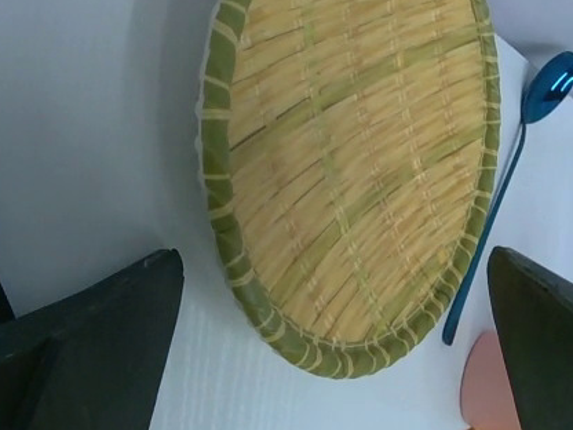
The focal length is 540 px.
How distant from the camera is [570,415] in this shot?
9.4 centimetres

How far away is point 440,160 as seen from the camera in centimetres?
23.7

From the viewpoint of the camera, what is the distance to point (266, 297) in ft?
0.527

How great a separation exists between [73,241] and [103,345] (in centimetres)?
3.8

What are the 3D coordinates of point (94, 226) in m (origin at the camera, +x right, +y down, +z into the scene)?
(-0.047, 0.003, 0.137)

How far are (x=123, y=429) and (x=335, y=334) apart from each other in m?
0.095

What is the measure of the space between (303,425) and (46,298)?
4.52 inches

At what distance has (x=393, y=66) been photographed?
0.206 metres

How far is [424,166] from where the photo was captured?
23.0 centimetres

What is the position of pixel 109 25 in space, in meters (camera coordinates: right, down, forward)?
(-0.043, -0.047, 0.133)

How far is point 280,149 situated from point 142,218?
0.048 m

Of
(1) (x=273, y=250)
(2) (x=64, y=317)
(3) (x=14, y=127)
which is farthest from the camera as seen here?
(1) (x=273, y=250)

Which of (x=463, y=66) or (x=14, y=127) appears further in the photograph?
(x=463, y=66)

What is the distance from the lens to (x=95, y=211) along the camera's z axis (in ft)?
0.449

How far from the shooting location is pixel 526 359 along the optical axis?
0.115 metres

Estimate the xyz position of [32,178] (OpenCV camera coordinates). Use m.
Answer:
(-0.057, -0.008, 0.125)

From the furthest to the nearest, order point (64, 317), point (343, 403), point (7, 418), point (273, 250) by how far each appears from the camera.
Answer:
1. point (343, 403)
2. point (273, 250)
3. point (64, 317)
4. point (7, 418)

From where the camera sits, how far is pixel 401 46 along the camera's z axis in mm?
206

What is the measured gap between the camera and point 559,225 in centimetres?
41.9

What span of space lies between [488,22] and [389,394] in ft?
0.590

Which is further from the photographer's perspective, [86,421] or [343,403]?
[343,403]

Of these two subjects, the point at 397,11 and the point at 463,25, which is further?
the point at 463,25

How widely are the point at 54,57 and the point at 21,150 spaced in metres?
0.023
